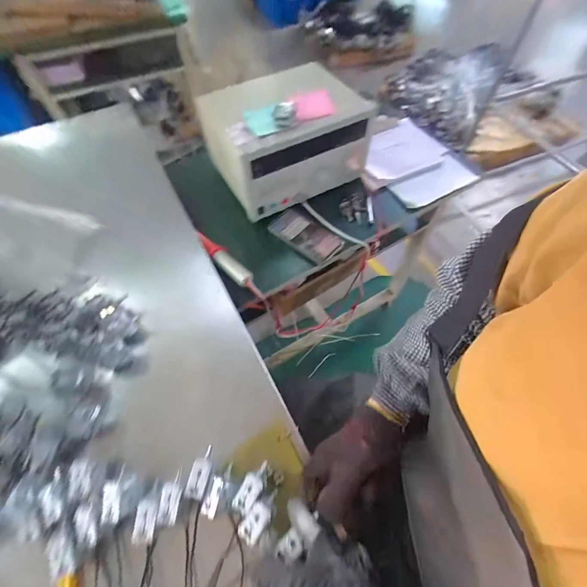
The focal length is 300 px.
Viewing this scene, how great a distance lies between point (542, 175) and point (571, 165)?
0.532ft

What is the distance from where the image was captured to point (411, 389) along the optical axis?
14.42 inches

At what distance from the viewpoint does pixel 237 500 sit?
1.185ft

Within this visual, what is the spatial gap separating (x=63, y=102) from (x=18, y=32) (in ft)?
1.029

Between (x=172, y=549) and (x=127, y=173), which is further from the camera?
(x=127, y=173)

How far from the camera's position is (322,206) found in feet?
2.343

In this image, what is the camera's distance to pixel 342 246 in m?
0.654

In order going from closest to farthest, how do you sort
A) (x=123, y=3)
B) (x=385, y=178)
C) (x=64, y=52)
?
(x=385, y=178) < (x=123, y=3) < (x=64, y=52)

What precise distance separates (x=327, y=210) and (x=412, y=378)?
458 mm

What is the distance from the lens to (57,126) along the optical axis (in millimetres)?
1064

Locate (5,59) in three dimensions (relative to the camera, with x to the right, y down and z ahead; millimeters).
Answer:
(-1253, -1019, 1320)

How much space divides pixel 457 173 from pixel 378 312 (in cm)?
65.7

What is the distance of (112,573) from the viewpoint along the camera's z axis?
373 mm

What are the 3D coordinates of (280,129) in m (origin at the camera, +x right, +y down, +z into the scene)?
(-0.025, -0.319, 0.592)

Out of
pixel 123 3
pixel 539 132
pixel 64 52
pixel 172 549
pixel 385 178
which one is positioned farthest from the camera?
pixel 539 132

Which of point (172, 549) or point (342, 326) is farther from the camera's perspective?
point (342, 326)

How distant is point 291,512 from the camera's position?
1.134ft

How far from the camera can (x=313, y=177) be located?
0.695 metres

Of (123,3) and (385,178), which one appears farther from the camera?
(123,3)

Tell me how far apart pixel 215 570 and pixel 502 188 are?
2.204 meters

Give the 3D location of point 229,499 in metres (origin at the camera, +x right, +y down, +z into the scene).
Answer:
(-0.080, 0.257, 0.378)

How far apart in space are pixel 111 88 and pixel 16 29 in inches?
13.94

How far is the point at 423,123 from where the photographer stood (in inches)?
69.16
